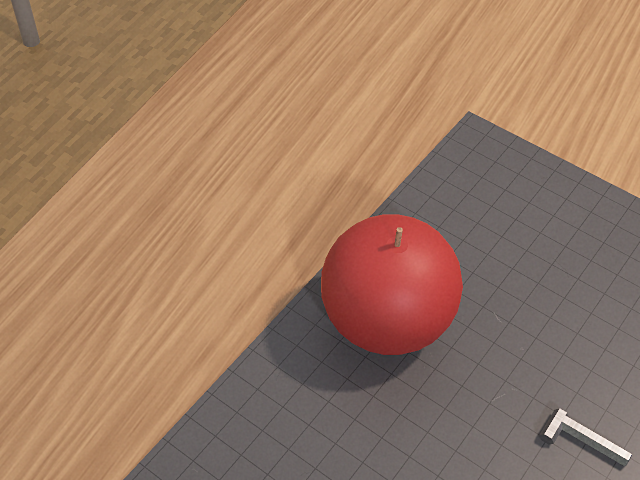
Q: Which of these is closer to the viewer: the spot at pixel (x=402, y=64) or the hex key at pixel (x=583, y=435)?
A: Looks like the hex key at pixel (x=583, y=435).
Q: In terms of distance from the camera, does the spot at pixel (x=320, y=239) exceed the spot at pixel (x=190, y=476)? Write 1 for yes and 0 for no.
A: 1
Q: Guess how far the spot at pixel (x=372, y=226) is from the lens.
A: 15.7 inches, roughly.
